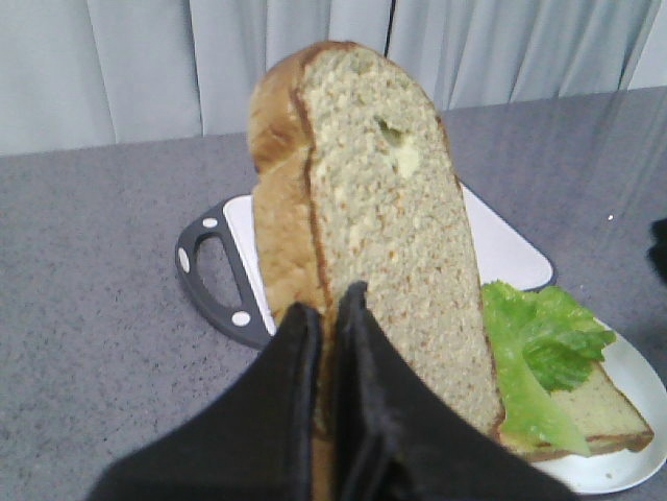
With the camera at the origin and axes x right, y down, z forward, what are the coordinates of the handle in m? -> (-0.078, 0.081, 0.433)
